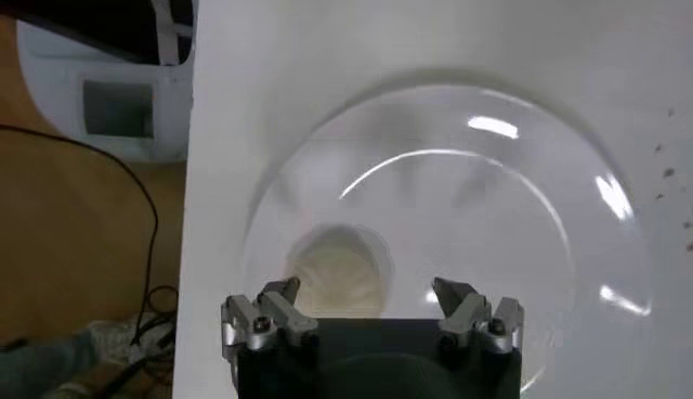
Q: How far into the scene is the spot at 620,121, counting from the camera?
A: 29 cm
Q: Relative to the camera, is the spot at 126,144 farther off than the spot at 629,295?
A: Yes
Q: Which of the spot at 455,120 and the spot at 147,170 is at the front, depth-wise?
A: The spot at 455,120
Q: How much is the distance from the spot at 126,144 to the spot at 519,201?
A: 88 cm
